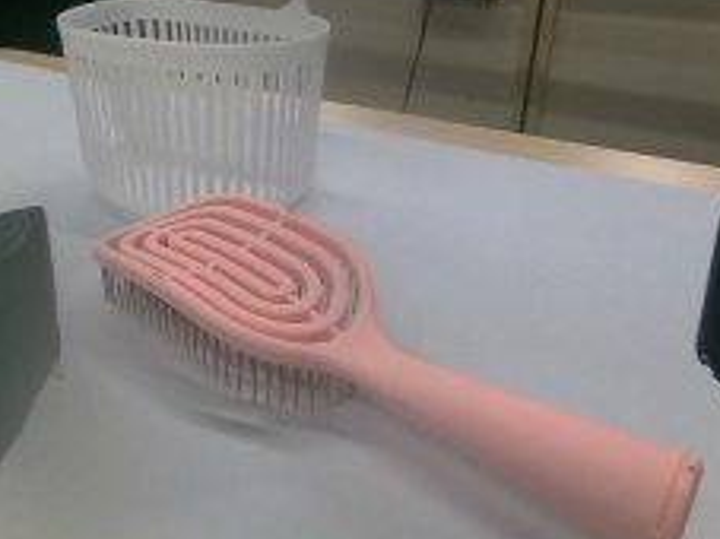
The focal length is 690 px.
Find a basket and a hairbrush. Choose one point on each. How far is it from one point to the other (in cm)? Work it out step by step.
Basket: at (195, 71), depth ≈ 30.3 cm
Hairbrush: at (236, 274), depth ≈ 25.0 cm
Gap across the image ≈ 8.6 cm
Depth gap = 30.3 - 25.0 = 5.3 cm
Distance = √(gap across the image² + depth gap²) = √(8.6² + 5.3²) = 10.1 cm
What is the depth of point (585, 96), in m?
1.46
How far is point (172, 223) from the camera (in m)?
0.29
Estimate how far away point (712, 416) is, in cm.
23.0
